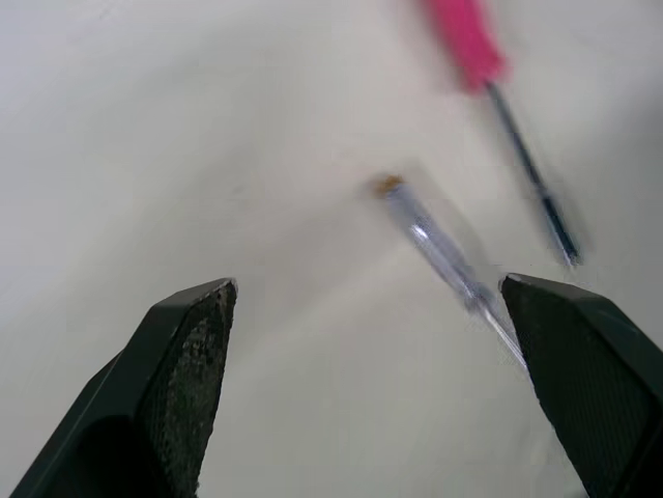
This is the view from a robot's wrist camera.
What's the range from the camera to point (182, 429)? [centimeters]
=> 6.7 centimetres
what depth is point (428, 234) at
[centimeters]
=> 17.8 centimetres
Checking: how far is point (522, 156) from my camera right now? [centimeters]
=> 17.3 centimetres
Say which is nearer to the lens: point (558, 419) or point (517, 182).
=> point (558, 419)
